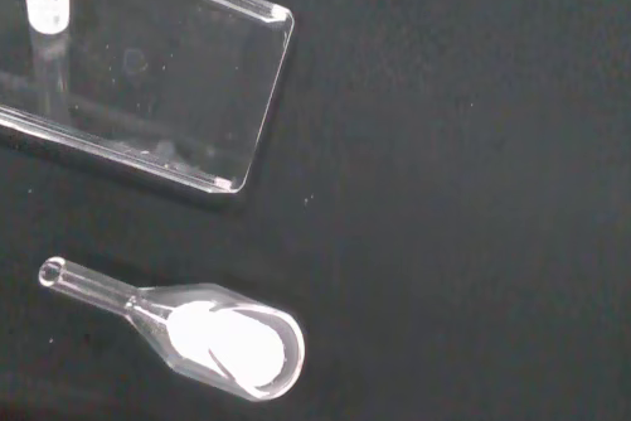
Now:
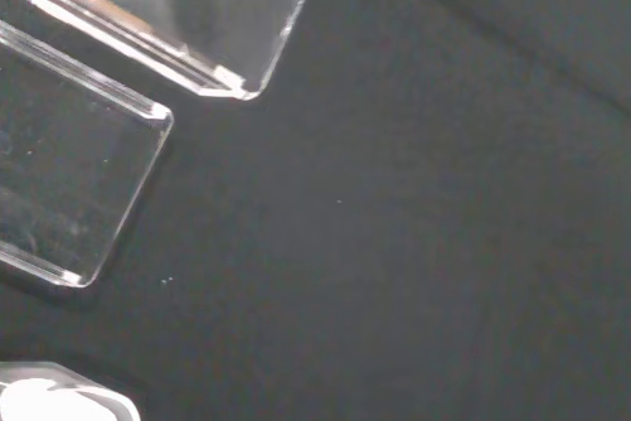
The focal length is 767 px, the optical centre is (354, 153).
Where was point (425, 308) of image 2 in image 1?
[587, 205]
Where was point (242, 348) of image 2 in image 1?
[397, 258]
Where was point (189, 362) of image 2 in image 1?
[345, 275]
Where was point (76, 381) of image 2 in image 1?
[235, 300]
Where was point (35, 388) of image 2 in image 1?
[199, 310]
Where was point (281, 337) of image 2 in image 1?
[436, 244]
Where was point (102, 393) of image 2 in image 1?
[262, 310]
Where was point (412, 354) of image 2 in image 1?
[578, 254]
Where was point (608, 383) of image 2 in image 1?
out of view
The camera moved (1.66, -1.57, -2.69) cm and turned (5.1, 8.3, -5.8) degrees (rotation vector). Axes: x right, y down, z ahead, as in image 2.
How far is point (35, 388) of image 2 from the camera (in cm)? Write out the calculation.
Same point in image 1: (199, 310)
Lens distortion: small
Corrected for the turn = (199, 310) rotated by (-5.1, -8.3, 5.8) degrees = (54, 368)
Parallax in y = 368 - 388 = -20 px
Pixels from centre = 368 - 153 = 215 px
Depth = (focal length × move down - pixels from centre × move ahead) / parallax = (767 × (-1.57) - 215 × (-2.69)) / (-20) = (-1204.19 - (-578.35)) / (-20) = -625.84 / (-20) = 31.3 cm
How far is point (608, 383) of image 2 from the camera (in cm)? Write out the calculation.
Same point in image 1: out of view, so can't triangulate
Depth ≈ 48.7 cm
